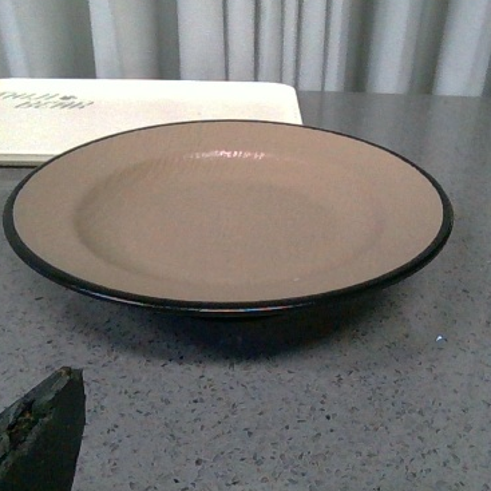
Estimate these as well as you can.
> How much farther forward along the approach axis is the plate at 210,217 than the fingertips?
(A) 3.9 inches (B) 8.5 inches
B
> Would you need to slide right to line up with the plate at 210,217?
(A) No (B) Yes
A
